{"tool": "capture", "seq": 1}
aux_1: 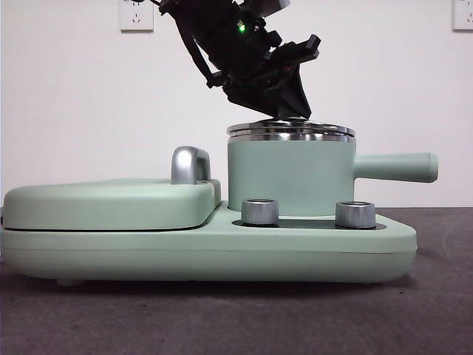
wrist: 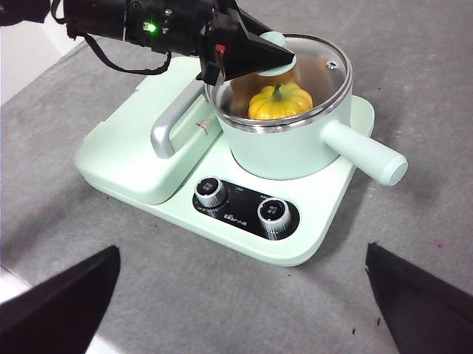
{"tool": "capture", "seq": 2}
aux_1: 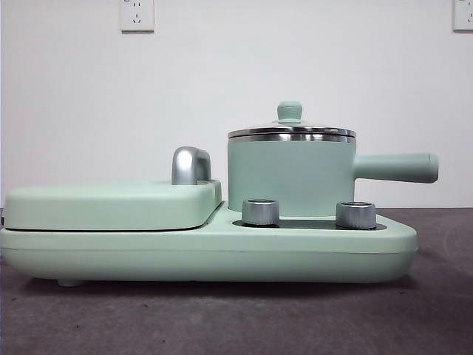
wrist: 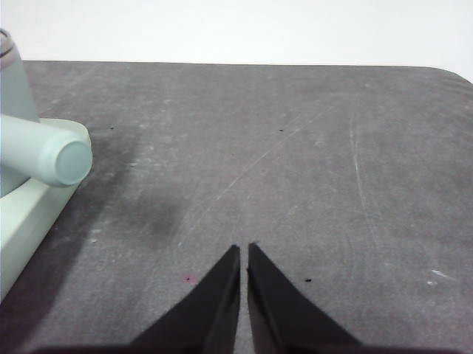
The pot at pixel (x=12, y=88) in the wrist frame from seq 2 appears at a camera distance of 22.9 cm.
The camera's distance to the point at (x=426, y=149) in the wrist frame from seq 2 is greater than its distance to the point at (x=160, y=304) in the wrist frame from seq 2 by 18.4 cm.
